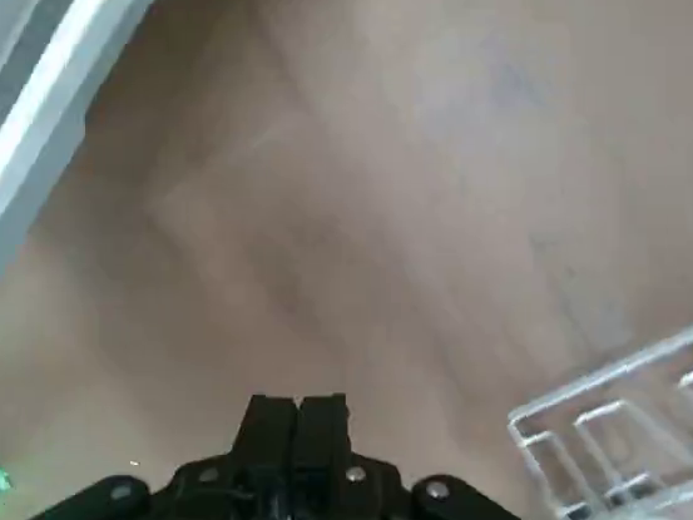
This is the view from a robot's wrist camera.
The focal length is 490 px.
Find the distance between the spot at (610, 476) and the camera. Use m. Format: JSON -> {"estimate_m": 0.428}
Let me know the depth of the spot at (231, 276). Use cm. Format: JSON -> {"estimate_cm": 42.8}
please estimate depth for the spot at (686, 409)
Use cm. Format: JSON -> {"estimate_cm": 40.8}
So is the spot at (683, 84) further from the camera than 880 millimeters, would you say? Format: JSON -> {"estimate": false}
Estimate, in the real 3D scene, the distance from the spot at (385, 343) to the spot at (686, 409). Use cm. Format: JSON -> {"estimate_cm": 25.5}
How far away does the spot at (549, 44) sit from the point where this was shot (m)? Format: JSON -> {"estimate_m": 0.360}
